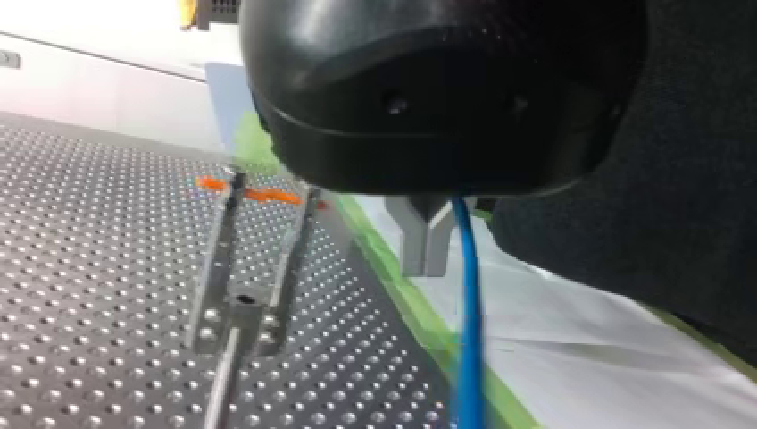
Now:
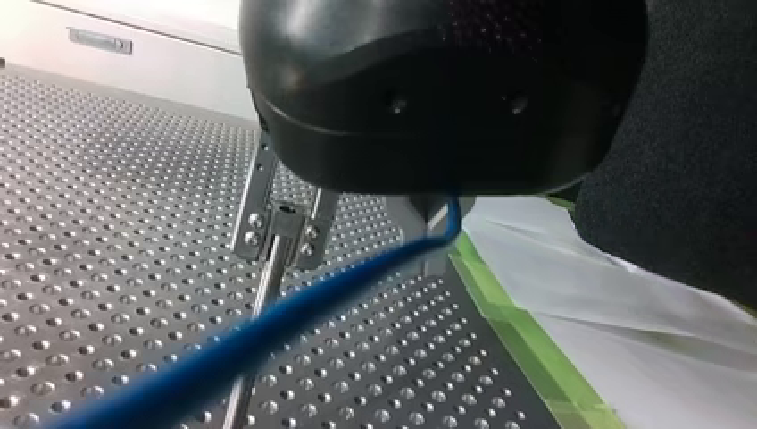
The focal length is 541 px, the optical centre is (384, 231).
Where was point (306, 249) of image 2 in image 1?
[266, 338]
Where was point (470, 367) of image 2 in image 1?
[416, 403]
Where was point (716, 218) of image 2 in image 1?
[619, 226]
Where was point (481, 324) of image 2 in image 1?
[421, 355]
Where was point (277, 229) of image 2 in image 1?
[236, 323]
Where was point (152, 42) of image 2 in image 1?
[45, 55]
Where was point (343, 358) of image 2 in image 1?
[291, 412]
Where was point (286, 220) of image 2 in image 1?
[246, 313]
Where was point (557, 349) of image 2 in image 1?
[493, 373]
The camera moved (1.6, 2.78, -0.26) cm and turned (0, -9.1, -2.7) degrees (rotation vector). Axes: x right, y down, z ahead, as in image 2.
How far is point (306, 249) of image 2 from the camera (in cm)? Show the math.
Same point in image 1: (266, 338)
Lens distortion: small
With the camera's turn undone = (266, 338) rotated by (0, 9.1, 2.7) degrees = (349, 332)
Parallax in y = 332 - 249 = 83 px
Pixels from centre = 332 - 231 = 101 px
Depth = (focal length * move down - pixels from centre * move ahead) / parallax = (541 * 2.78 - 101 * (-0.26)) / 83 = (1503.98 - (-26.26)) / 83 = 1530.24 / 83 = 18.4 cm
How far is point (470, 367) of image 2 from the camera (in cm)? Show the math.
Same point in image 1: (416, 403)
Lens distortion: small
With the camera's turn undone = (416, 403) rotated by (0, 9.1, 2.7) degrees = (495, 410)
Parallax in y = 410 - 367 = 43 px
Pixels from centre = 410 - 231 = 179 px
Depth = (focal length * move down - pixels from centre * move ahead) / parallax = (541 * 2.78 - 179 * (-0.26)) / 43 = (1503.98 - (-46.54)) / 43 = 1550.52 / 43 = 36.1 cm
